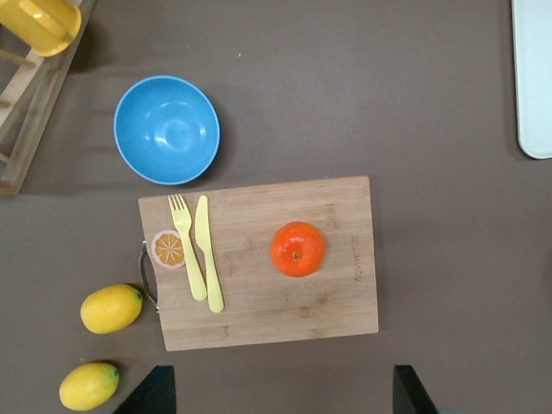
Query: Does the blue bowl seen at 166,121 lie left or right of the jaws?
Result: left
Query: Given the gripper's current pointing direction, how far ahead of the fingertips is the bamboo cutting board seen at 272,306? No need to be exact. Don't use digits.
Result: fifteen inches
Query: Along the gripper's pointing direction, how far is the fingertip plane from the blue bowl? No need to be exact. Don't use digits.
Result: fourteen inches
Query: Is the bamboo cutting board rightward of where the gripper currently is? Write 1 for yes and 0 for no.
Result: 0
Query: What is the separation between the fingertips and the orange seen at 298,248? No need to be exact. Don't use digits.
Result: thirteen inches
